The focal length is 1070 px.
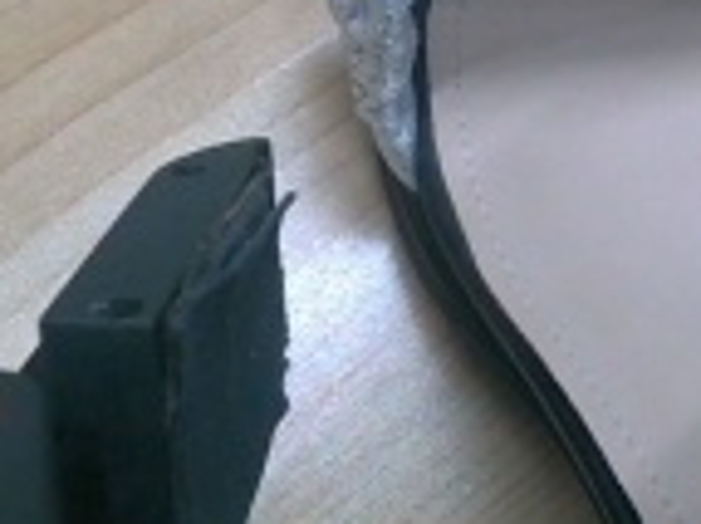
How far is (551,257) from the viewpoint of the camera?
15.0cm

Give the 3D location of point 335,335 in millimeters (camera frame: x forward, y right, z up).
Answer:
(164, -2, -11)

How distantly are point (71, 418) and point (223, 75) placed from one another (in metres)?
0.110

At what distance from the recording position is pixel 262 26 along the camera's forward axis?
0.603ft

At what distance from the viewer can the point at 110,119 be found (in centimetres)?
17.4

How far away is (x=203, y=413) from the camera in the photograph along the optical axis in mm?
82

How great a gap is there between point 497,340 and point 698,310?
28 millimetres

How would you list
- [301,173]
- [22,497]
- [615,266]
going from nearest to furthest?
[22,497]
[615,266]
[301,173]

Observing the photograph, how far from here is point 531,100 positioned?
16.4 centimetres

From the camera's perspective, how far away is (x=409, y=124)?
0.159 meters

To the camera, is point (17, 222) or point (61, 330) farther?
point (17, 222)

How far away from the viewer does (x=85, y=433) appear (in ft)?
0.257

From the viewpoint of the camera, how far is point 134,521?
80mm

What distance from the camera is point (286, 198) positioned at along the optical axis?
16.9 centimetres

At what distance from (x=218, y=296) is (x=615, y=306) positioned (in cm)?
7.6

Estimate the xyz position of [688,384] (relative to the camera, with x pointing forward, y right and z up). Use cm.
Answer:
(13.4, 4.4, -1.6)

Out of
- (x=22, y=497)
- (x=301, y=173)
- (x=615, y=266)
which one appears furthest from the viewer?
(x=301, y=173)

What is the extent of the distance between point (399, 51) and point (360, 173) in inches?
1.16

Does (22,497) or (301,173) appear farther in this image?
(301,173)

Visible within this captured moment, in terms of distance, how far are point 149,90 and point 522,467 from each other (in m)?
0.085

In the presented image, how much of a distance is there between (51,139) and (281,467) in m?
0.063

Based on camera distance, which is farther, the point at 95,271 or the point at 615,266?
the point at 615,266

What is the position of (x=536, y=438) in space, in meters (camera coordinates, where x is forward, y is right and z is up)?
(0.160, 0.029, -0.027)
